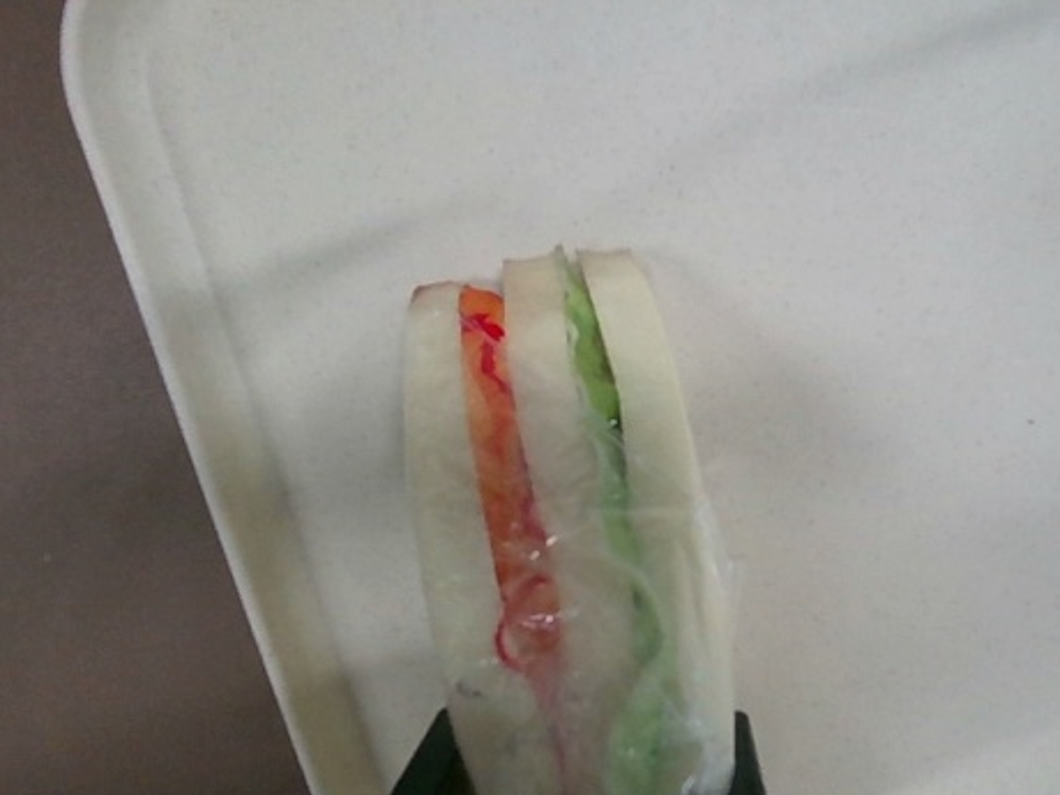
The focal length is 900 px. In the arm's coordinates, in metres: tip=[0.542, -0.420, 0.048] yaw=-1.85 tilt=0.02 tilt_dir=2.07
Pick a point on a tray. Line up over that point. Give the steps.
Tray: pixel (1026, 250)
Going straight down, the gripper lands at: (596, 754)
Offset right in the picture ≈ 0.088 m
Offset up in the picture ≈ 0.091 m
Picture right, in the arm's axes = (cos(yaw), sin(yaw)) = (cos(-1.85), sin(-1.85)) = (-0.276, -0.961)
Picture up, in the arm's axes = (-sin(yaw), cos(yaw)) = (0.961, -0.276)
Move = offset right × picture right + offset up × picture up = 0.088 × (-0.276, -0.961) + 0.091 × (0.961, -0.276) = (0.063, -0.110) m
New position = tip + move = (0.542, -0.420) + (0.063, -0.110) = (0.605, -0.530) m
Length of the move = √(0.063² + (-0.110)²) = 0.127 m
Lined up before moving (within 0.02 m)? 0.127 ≥ 0.02, so no
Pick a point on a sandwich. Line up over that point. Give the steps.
Sandwich: pixel (561, 595)
Going straight down, the gripper lands at: (596, 754)
Offset right in the picture ≈ -0.003 m
Offset up in the picture ≈ 0.038 m
Picture right, in the arm's axes = (cos(yaw), sin(yaw)) = (cos(-1.85), sin(-1.85)) = (-0.276, -0.961)
Picture up, in the arm's axes = (-sin(yaw), cos(yaw)) = (0.961, -0.276)
Move = offset right × picture right + offset up × picture up = -0.003 × (-0.276, -0.961) + 0.038 × (0.961, -0.276) = (0.037, -0.008) m
New position = tip + move = (0.542, -0.420) + (0.037, -0.008) = (0.579, -0.428) m
Length of the move = √(0.037² + (-0.008)²) = 0.038 m
Lined up before moving (within 0.02 m)? 0.038 ≥ 0.02, so no
